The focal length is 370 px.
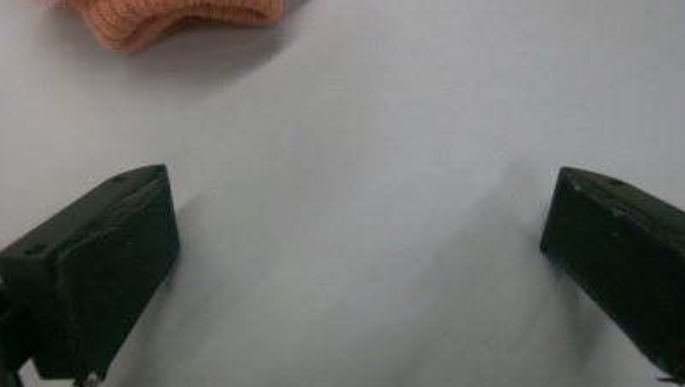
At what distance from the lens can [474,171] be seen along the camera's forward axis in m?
0.112

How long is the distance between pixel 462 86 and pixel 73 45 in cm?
13.2

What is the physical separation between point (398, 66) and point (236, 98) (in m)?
0.054

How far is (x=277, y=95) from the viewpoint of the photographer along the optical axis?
11.9 cm

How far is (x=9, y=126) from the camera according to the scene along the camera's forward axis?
0.366 feet

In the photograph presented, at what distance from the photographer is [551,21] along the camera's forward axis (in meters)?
0.135

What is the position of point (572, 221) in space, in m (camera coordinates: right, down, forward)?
(0.042, 0.005, 0.069)

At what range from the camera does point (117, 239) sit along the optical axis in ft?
0.209

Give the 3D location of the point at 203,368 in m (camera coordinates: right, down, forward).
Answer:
(-0.033, 0.042, 0.089)

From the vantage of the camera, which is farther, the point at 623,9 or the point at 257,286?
the point at 623,9

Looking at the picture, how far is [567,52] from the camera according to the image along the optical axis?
0.129 meters

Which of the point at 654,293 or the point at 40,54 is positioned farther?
the point at 40,54

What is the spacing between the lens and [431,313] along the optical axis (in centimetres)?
9.6

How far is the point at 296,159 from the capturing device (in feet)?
0.365

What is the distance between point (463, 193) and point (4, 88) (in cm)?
14.8

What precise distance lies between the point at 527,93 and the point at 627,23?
0.176 ft

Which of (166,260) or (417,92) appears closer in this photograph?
(166,260)
